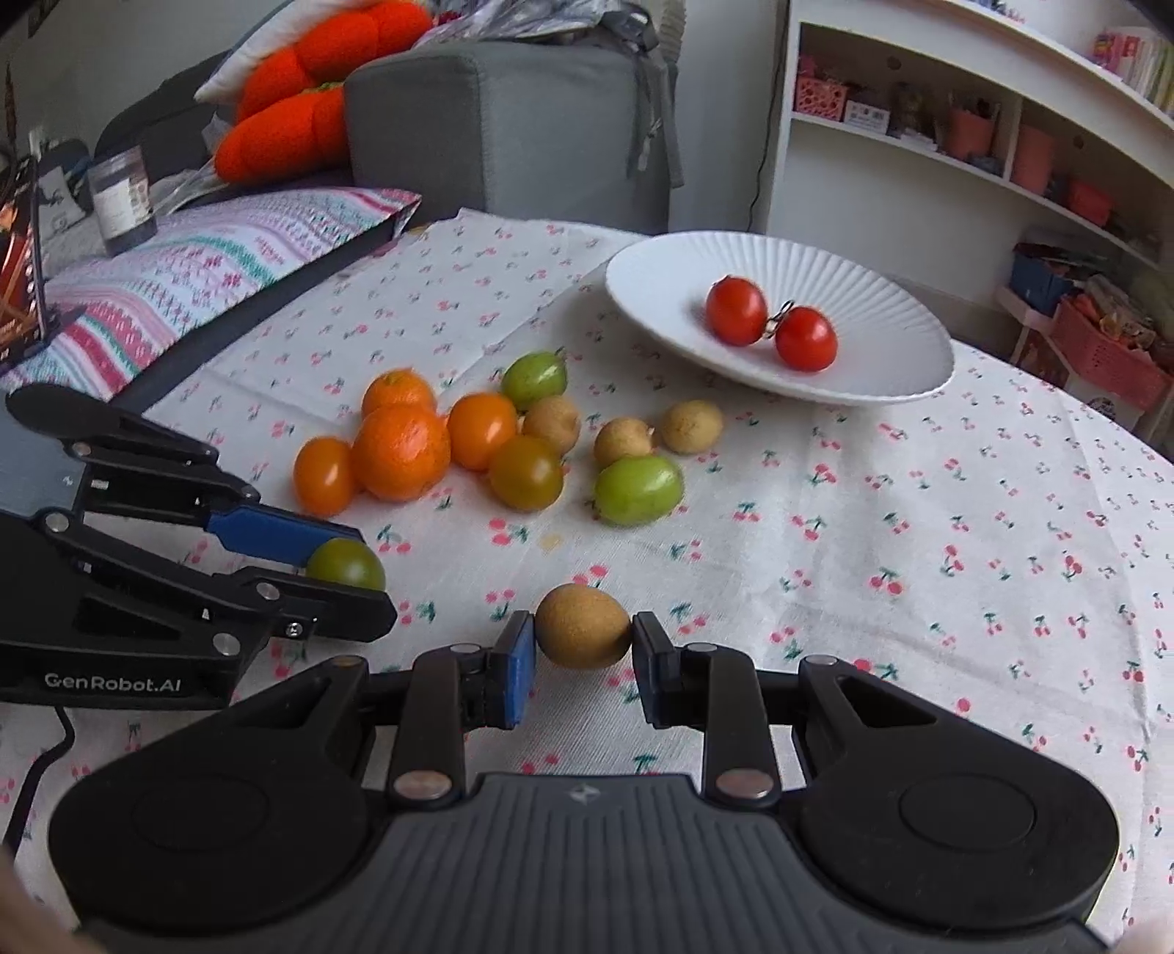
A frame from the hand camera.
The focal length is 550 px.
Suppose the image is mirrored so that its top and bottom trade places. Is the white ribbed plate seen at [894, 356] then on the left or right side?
right
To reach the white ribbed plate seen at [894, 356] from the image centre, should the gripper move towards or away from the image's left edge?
away from
